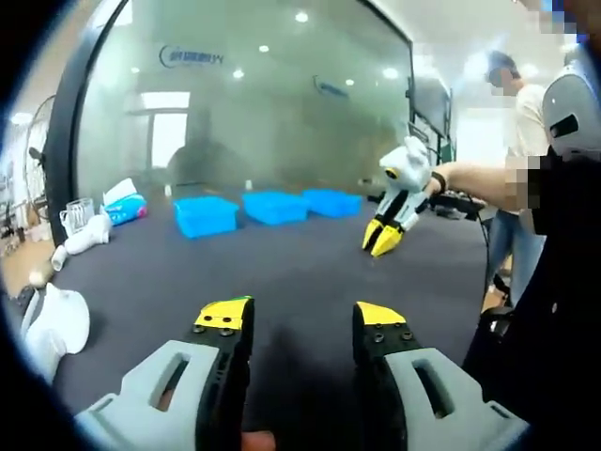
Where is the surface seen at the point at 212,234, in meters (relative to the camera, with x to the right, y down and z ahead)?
(-0.187, 0.032, 0.365)

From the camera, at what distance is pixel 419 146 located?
262 mm

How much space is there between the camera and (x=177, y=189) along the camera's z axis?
0.534 metres

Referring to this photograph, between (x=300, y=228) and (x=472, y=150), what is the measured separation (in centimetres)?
252.1

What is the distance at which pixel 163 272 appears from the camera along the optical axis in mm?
212

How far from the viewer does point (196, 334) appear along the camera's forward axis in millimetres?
63

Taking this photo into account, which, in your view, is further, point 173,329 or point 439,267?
point 439,267

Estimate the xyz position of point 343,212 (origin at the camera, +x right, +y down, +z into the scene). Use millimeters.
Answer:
(103, -15, 564)

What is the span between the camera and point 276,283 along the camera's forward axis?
0.228 m

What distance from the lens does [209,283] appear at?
0.211 m

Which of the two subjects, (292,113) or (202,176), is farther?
(292,113)

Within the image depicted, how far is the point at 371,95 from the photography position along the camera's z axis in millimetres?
963

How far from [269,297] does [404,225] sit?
225 mm

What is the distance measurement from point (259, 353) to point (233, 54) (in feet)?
2.681

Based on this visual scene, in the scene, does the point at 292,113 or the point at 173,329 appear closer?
the point at 173,329

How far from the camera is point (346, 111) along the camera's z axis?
2.900 feet

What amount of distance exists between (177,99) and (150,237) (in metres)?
0.443

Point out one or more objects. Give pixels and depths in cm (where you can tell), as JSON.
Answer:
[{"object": "person", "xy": [521, 113]}, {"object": "blue bins", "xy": [274, 207], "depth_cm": 43.9}]
